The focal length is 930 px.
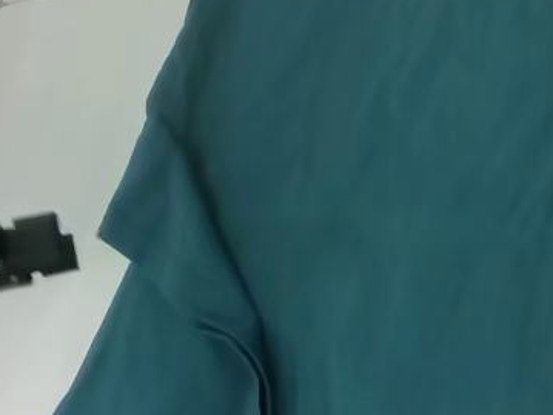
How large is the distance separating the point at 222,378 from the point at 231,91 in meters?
0.167

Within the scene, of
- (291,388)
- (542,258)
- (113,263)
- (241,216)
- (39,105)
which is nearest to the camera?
(542,258)

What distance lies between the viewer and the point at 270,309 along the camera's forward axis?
0.442m

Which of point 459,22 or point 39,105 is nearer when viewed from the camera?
point 459,22

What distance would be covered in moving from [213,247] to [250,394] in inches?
3.44

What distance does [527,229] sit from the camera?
1.175 feet

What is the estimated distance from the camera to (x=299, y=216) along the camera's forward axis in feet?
1.480

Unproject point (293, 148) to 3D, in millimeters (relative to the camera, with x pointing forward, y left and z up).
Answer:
(472, -9, 30)

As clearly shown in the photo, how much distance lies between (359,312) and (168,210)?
15.8 centimetres

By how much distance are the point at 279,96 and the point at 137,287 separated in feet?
0.428

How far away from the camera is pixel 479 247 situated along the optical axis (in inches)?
14.60

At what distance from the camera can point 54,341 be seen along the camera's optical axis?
0.570 meters

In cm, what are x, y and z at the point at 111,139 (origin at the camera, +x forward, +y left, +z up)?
(60.5, 10.6, 4.4)

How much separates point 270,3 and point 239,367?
0.211m

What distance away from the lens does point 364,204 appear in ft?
1.391

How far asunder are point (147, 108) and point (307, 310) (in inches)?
7.97

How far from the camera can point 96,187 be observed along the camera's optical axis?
599 mm

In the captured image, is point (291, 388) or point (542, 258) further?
point (291, 388)

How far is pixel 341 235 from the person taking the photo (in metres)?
0.427

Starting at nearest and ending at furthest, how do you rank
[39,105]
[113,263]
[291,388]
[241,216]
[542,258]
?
[542,258] → [291,388] → [241,216] → [113,263] → [39,105]

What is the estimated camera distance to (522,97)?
381mm

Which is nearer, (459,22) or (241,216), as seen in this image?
(459,22)

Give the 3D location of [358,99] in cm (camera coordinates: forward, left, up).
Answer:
(45.2, -3.9, 5.2)
